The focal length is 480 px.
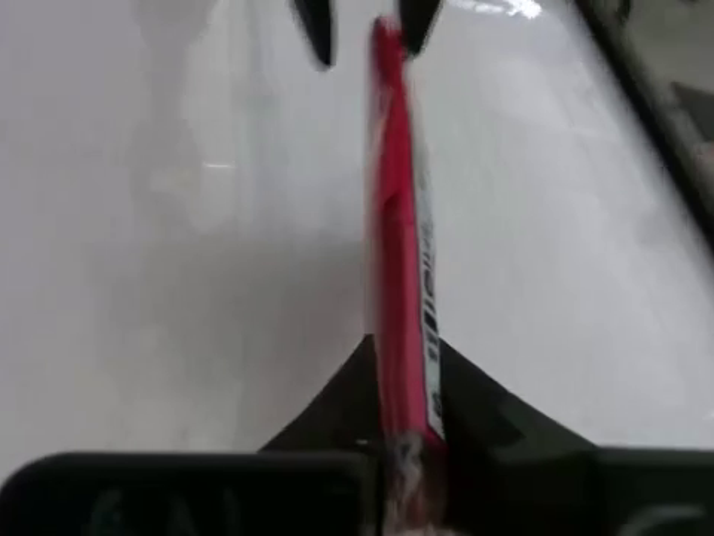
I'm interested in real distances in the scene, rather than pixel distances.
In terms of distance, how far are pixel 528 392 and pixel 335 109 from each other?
183 millimetres

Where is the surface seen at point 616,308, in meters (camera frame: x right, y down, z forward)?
(0.149, 0.024, 0.278)

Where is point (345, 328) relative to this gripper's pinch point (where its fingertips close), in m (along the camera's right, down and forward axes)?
(-0.013, 0.008, 0.102)

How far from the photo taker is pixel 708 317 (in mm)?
303

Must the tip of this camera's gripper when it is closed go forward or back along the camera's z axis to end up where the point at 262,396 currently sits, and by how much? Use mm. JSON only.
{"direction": "forward", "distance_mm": 75}

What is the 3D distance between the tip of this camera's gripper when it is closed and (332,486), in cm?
7.6

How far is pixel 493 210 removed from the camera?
0.28 metres

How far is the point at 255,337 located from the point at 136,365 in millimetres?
46

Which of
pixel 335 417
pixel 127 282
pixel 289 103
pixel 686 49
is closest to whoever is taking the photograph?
pixel 335 417

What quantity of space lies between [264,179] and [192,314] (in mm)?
79

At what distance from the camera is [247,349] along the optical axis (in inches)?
7.55

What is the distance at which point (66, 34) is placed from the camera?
23.4cm

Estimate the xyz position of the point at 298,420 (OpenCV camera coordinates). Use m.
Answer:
(-0.008, 0.021, 0.066)

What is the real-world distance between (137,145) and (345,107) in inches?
4.64

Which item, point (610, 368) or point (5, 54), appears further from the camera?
point (610, 368)

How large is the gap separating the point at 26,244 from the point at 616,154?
1.217 ft

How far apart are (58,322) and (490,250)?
8.13 inches

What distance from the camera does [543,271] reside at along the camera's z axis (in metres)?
0.27

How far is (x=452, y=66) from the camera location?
13.23 inches

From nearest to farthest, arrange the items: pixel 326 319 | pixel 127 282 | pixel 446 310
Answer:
pixel 127 282, pixel 326 319, pixel 446 310

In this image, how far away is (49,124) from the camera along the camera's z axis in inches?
8.16

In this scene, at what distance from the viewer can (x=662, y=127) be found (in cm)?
37.5

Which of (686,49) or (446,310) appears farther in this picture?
(686,49)

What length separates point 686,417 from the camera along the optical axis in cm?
25.6

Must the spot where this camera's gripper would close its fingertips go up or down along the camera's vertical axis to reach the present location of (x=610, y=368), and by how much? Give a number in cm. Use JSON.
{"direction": "down", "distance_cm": 3.4}

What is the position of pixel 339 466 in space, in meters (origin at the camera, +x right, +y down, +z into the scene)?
(-0.001, 0.014, 0.034)

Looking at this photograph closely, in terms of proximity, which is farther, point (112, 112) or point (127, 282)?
point (112, 112)
